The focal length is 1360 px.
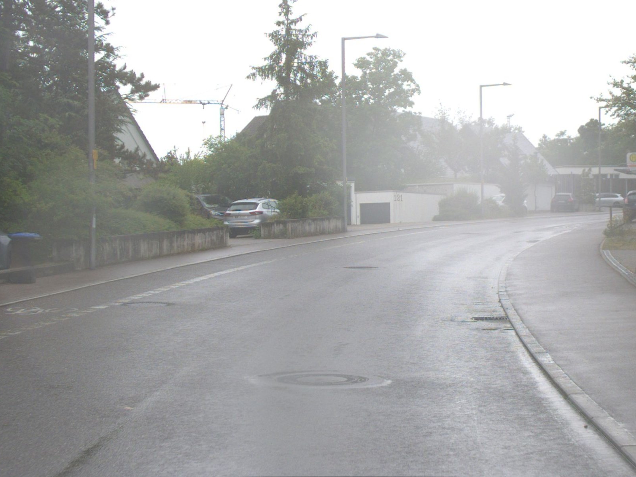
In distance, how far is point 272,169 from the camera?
5693 cm

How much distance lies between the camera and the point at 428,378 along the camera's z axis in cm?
1294

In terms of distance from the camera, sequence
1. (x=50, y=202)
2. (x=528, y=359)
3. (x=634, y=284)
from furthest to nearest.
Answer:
(x=50, y=202)
(x=634, y=284)
(x=528, y=359)

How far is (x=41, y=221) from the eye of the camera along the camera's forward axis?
2915 centimetres

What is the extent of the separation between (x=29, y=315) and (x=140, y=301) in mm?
3492

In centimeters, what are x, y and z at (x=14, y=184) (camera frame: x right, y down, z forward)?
(-681, -120, 3062)

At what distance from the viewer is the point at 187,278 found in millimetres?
28431

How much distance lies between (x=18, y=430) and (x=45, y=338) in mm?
6779

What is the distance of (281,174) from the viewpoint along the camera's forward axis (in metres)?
57.5

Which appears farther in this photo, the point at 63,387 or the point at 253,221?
the point at 253,221

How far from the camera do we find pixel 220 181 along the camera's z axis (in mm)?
61881

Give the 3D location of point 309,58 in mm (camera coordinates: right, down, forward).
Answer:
(-388, -7754, 59106)

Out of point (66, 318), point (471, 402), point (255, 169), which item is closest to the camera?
point (471, 402)

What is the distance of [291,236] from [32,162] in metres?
19.0

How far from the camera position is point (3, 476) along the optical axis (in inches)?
315

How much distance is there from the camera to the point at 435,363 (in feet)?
46.0

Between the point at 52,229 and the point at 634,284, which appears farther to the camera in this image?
the point at 52,229

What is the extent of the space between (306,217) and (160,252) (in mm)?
17190

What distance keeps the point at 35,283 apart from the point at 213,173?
121 ft

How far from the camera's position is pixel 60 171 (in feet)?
98.6

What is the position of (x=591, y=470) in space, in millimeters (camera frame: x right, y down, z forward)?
(1685, 1421, 8373)

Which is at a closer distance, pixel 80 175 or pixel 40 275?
pixel 40 275

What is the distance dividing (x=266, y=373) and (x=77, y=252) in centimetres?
1703
